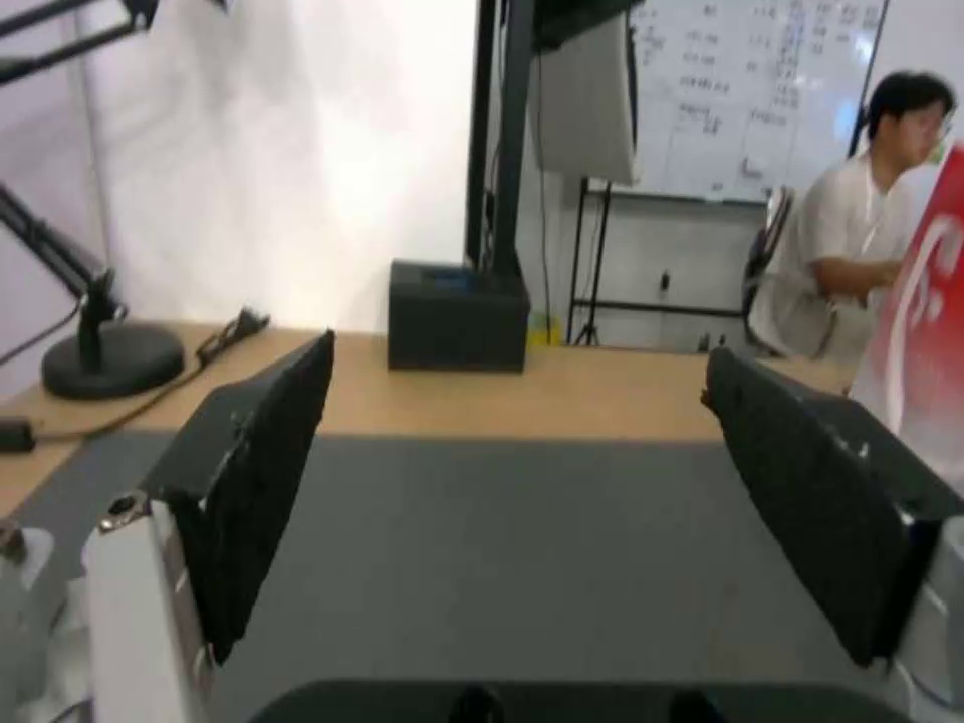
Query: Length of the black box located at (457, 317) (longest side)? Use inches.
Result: 7.7 inches
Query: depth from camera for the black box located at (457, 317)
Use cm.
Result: 68.4 centimetres
